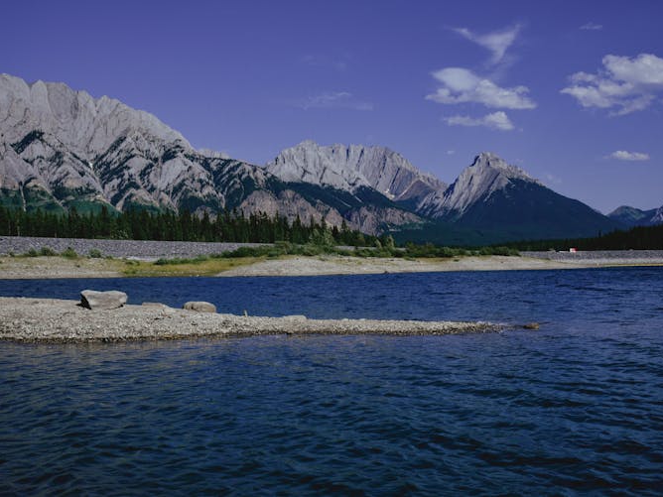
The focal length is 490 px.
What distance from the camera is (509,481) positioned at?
11583 millimetres

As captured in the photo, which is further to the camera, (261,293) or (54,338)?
(261,293)

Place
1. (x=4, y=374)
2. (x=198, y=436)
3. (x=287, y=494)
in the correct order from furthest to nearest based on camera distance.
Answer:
(x=4, y=374), (x=198, y=436), (x=287, y=494)

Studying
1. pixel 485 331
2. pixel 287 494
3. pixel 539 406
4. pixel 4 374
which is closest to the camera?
pixel 287 494

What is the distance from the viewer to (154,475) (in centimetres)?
1177

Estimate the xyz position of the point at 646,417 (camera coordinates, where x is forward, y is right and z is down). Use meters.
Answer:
(16.15, 10.28, 5.52)

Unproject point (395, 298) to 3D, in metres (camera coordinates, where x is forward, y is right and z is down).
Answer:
(57.06, 7.43, 5.80)

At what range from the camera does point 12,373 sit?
20.9 metres

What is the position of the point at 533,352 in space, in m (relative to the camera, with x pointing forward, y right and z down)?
(26.13, 10.70, 5.54)

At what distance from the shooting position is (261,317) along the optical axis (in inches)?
1426

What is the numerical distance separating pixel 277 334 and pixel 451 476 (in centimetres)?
2070

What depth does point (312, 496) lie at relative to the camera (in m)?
10.8

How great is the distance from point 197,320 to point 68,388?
13.9 meters

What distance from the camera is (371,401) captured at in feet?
58.8

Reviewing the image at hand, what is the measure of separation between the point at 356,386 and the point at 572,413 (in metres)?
7.80

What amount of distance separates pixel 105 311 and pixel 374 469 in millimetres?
28088

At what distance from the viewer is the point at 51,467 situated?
12.1 m

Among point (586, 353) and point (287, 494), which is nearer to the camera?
point (287, 494)

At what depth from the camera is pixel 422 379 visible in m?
20.8

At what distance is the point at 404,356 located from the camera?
25.2 meters

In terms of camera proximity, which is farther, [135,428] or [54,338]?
[54,338]

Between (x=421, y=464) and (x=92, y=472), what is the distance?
817 cm

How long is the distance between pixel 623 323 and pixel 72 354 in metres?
36.3
